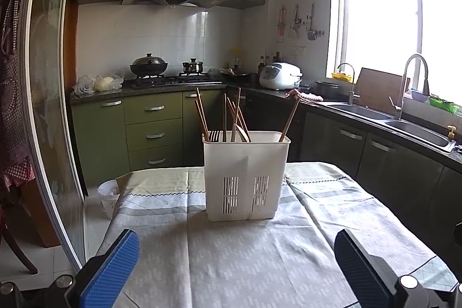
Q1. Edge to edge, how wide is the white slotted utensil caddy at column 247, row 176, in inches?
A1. about 5.3 inches

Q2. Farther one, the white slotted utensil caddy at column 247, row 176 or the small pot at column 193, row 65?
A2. the small pot

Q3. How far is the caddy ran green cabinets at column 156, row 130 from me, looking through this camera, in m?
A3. about 1.764 metres

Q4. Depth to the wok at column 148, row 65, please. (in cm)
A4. about 164.8 centimetres

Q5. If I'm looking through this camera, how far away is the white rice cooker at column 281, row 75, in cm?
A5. about 163.8 centimetres

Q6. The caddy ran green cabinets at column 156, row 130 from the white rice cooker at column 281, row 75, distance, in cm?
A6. about 104.0 centimetres

